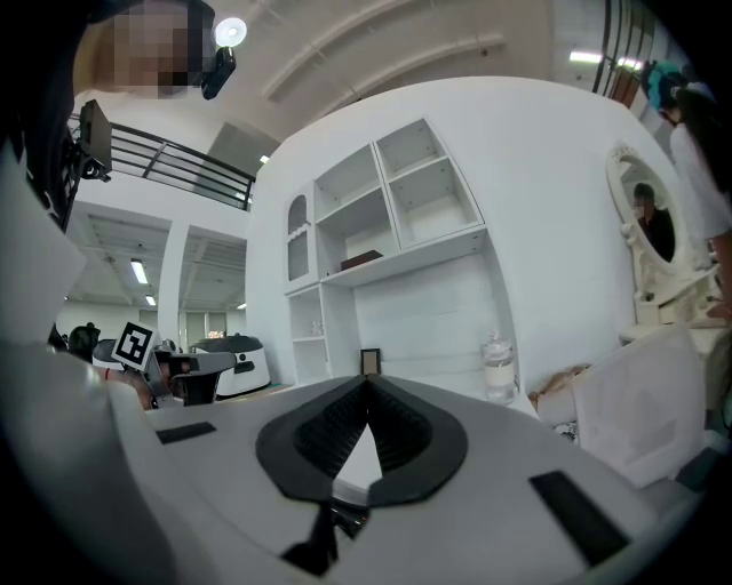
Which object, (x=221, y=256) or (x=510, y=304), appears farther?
(x=221, y=256)

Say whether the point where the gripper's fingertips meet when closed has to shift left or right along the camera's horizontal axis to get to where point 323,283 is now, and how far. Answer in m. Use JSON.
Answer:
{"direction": "left", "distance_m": 0.207}

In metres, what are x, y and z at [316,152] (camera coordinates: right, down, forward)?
(-0.497, -1.309, 1.339)

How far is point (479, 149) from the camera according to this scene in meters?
0.58

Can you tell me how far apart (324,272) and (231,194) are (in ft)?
8.89

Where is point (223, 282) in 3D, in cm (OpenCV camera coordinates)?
(-339.9, -18.0, 333.8)

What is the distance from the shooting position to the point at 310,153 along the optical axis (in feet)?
4.57

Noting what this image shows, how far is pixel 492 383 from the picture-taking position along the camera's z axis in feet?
1.20

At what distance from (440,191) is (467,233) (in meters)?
0.36

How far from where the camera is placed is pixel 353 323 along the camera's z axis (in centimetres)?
92.9

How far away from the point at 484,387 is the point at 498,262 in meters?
0.41

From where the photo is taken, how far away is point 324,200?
944mm

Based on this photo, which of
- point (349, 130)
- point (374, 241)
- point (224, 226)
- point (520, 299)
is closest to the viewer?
point (520, 299)

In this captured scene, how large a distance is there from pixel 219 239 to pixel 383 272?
240.1 cm

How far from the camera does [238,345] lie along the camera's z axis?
106.7 centimetres

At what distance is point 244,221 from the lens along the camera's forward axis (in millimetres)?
2006

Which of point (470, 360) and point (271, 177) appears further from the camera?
point (271, 177)

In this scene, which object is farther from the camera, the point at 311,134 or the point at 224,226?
the point at 224,226

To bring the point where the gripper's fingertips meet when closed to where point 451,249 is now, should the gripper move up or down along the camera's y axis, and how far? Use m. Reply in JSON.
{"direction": "up", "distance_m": 0.208}

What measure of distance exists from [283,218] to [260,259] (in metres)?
0.91

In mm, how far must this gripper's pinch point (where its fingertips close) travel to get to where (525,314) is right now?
527

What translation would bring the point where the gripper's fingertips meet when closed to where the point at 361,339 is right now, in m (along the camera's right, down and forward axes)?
(-0.030, 0.222, 0.825)

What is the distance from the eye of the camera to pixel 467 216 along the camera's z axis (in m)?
0.62

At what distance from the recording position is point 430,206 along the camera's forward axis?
2.567 ft

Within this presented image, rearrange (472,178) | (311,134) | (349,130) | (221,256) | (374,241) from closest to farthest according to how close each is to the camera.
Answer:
(472,178)
(374,241)
(349,130)
(311,134)
(221,256)

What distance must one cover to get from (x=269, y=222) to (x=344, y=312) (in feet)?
4.90

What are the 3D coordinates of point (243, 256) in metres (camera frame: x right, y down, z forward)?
(-2.076, -0.562, 2.454)
